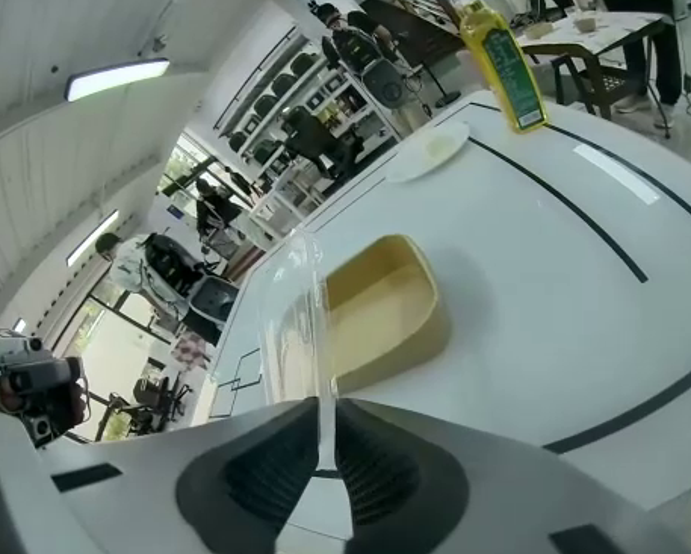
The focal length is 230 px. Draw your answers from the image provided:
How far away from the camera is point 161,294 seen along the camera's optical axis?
1.188 meters

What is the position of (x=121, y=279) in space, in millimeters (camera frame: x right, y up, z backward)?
(-1455, 0, -1109)

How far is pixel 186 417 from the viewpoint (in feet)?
8.157

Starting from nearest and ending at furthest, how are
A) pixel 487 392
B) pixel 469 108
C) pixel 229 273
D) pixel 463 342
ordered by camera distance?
pixel 487 392, pixel 463 342, pixel 469 108, pixel 229 273

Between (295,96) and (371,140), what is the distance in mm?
1218

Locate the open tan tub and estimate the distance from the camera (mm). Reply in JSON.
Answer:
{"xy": [386, 303], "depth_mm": 235}

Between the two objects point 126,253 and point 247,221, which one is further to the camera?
point 247,221

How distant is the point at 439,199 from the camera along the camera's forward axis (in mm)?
280

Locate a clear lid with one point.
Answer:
(295, 321)

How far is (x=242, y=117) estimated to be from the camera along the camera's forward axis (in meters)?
2.815

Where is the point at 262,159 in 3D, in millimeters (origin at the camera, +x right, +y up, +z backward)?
(-1231, 1793, -3141)

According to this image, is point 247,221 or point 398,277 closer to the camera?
point 398,277

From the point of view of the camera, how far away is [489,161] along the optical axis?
25.0 centimetres

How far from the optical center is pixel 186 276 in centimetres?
134.5

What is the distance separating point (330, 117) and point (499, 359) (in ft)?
12.564

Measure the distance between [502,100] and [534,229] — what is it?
0.170 m

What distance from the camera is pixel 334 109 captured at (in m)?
3.003

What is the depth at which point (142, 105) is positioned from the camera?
1929mm

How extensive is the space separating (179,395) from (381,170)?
4.097 metres
